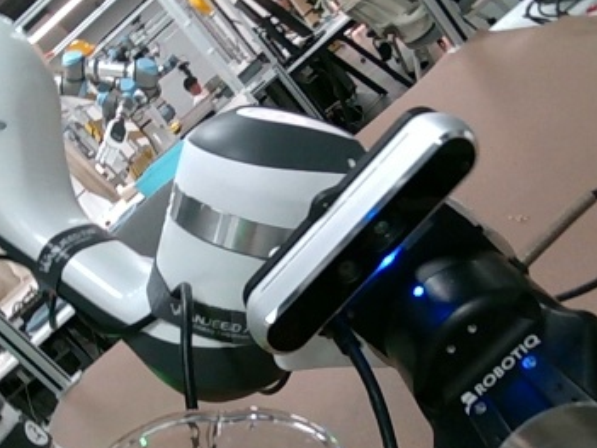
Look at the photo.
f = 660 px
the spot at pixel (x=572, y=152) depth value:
71.3 cm
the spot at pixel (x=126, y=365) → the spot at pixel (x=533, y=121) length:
84.3 cm
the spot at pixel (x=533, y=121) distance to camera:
85.0 cm
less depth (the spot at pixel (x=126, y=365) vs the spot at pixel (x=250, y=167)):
the spot at pixel (x=250, y=167)
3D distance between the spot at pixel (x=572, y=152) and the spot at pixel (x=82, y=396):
103.1 cm
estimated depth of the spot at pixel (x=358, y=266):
23.6 cm
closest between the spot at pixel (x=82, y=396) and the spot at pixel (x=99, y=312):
the spot at pixel (x=99, y=312)
